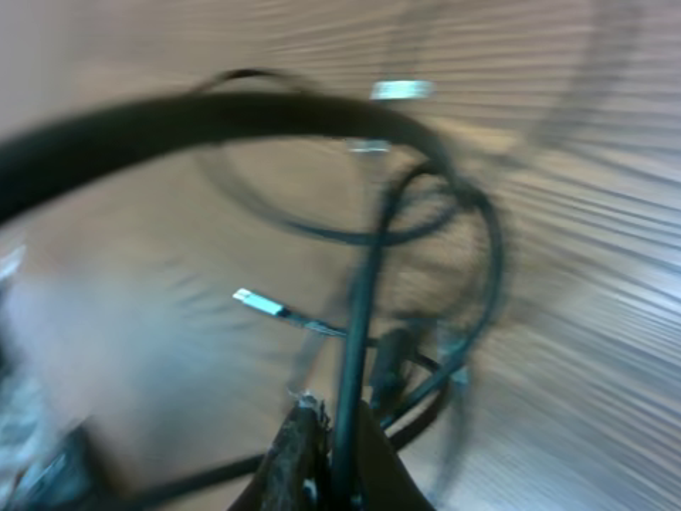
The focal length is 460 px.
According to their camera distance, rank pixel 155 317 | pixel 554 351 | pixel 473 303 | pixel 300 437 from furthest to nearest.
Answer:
pixel 155 317 > pixel 473 303 > pixel 554 351 > pixel 300 437

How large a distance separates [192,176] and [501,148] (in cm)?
28.2

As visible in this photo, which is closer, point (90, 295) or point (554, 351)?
point (554, 351)

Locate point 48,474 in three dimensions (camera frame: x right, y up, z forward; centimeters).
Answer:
(-29.2, -22.0, 45.9)

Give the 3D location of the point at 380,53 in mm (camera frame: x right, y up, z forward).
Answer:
(25, 126, 285)

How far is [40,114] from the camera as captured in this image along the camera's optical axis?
0.704 metres

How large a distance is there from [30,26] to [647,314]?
832 millimetres

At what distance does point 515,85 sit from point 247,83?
22.9 cm

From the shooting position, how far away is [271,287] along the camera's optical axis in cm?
31.8

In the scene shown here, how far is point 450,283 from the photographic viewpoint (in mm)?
231

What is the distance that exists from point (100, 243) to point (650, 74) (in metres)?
0.525

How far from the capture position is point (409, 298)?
245 mm

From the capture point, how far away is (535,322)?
7.92 inches

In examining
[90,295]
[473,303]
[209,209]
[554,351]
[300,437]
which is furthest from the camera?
[90,295]

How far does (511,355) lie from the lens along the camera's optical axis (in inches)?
8.11

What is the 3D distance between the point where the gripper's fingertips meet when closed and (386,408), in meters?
0.132

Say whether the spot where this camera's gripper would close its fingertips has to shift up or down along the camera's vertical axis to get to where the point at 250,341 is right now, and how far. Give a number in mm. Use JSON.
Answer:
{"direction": "down", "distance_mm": 26}

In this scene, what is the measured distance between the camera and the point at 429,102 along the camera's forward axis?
0.256 m

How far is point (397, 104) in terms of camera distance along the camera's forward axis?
0.270 m

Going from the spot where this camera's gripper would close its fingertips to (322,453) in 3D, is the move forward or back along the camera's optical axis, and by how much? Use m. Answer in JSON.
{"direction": "back", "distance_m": 0.018}

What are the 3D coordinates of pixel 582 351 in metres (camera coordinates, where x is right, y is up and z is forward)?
(0.099, -0.039, 0.187)

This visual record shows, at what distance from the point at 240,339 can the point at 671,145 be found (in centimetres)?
27.4

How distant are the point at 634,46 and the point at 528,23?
0.053 meters

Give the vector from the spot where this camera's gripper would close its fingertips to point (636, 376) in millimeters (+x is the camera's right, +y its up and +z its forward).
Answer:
(113, -12, 79)

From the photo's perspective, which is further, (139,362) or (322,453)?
(139,362)

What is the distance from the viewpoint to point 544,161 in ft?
0.688
